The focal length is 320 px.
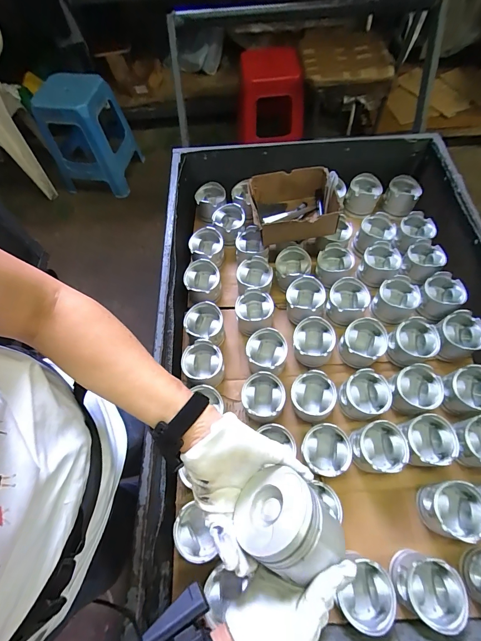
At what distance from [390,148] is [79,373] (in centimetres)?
98.2

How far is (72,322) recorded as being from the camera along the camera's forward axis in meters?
0.321

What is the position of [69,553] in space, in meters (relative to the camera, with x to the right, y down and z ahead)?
(-0.161, 0.220, 0.302)

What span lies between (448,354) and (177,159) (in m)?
0.843

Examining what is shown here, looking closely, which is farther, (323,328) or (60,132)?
(60,132)

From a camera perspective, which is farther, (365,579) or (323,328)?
(323,328)

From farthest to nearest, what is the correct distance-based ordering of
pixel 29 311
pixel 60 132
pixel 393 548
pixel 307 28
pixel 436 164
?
pixel 60 132 > pixel 307 28 > pixel 436 164 > pixel 393 548 > pixel 29 311

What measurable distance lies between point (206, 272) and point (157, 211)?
39.01 inches

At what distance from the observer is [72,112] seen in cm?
139.7

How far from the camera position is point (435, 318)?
30.20 inches

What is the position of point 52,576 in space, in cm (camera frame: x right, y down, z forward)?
(-16.6, 22.6, 28.4)

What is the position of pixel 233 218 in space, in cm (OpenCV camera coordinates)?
(-2.1, -29.9, 92.9)

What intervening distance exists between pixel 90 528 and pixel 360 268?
30.57 inches

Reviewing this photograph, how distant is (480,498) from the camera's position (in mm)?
581

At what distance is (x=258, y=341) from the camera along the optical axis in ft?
2.399

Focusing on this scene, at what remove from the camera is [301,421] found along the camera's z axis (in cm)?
71.7

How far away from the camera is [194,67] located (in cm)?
188.5

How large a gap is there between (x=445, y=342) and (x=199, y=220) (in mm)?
733

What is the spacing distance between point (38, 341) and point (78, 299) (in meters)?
0.056

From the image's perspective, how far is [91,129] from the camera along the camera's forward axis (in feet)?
4.679

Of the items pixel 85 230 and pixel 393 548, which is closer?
pixel 393 548

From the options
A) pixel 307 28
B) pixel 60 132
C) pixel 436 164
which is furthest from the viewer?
pixel 60 132

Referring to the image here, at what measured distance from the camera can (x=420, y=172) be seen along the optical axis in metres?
0.927
